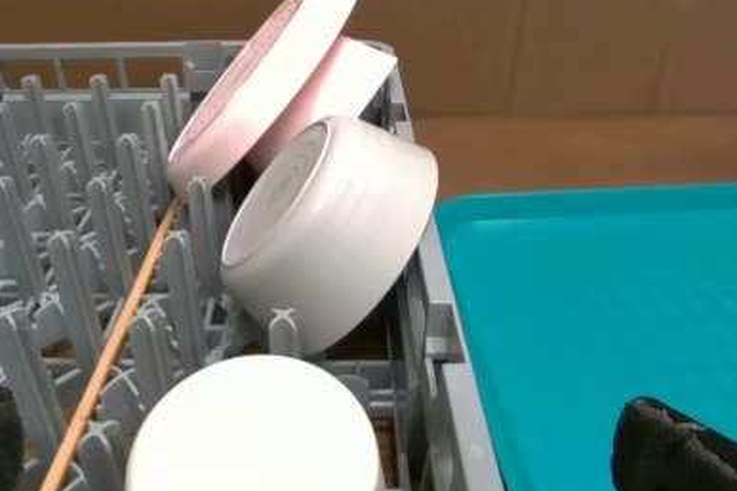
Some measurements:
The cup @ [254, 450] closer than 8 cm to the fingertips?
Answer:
Yes
